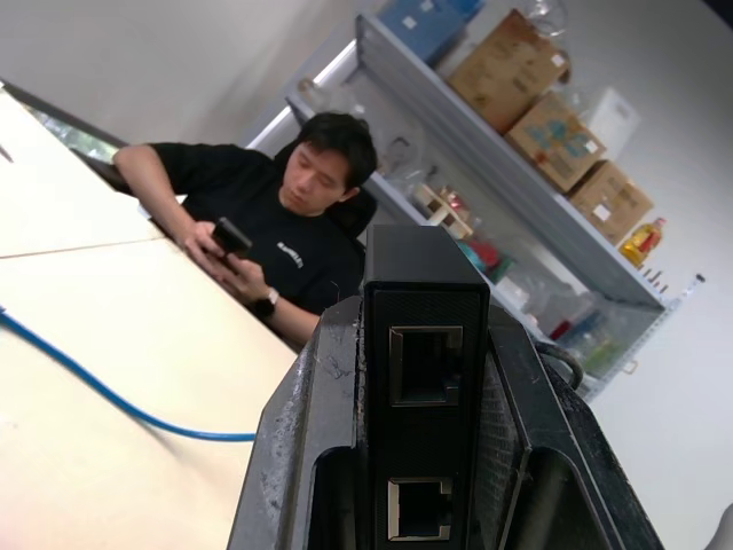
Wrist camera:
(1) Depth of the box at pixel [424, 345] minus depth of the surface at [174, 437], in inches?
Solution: -9.4 in
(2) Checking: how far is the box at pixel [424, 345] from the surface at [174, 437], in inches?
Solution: 11.6 in
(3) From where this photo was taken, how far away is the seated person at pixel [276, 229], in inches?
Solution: 41.3 in
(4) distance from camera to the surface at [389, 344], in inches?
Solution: 2.8 in
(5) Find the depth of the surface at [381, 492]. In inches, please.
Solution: 3.0 in
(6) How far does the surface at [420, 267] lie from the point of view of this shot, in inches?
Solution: 3.1 in
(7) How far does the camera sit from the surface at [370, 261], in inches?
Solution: 3.2 in
